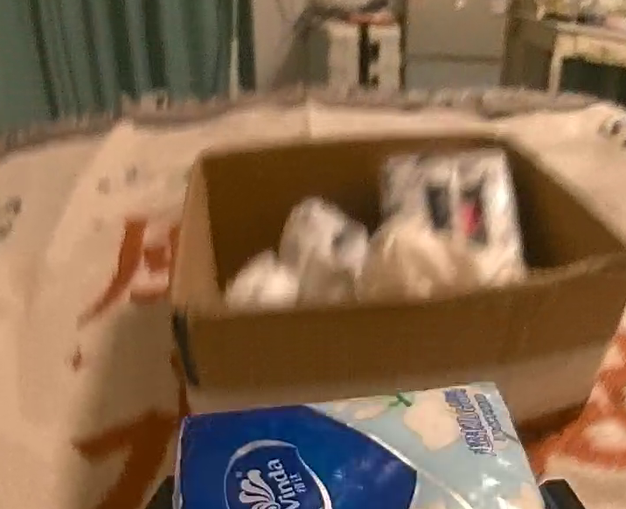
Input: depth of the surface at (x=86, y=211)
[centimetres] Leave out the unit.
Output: 49.5
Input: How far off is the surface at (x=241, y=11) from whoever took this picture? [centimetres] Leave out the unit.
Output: 206.8
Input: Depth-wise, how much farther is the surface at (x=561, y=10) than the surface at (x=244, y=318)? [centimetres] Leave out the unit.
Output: 168.7
